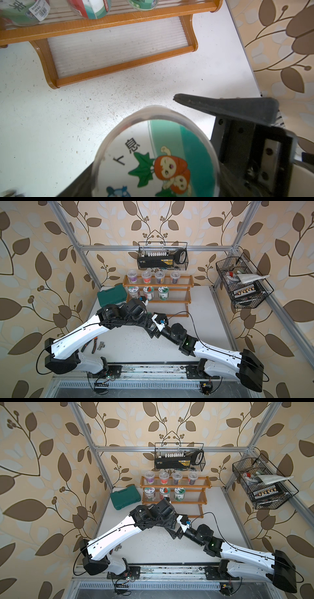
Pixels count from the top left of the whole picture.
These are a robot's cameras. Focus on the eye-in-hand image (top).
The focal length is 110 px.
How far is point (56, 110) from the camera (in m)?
0.321
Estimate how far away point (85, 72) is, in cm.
33.6
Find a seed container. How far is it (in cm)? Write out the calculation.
Pixel: (153, 153)
Opposite edges: (97, 151), (215, 151)
Apparent span = 215 - 97 = 118 px
True span ~ 7.5 cm
Distance = focal length * true span / apparent span = 110 * 7.5 / 118 = 7.0 cm
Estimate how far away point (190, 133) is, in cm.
6.8
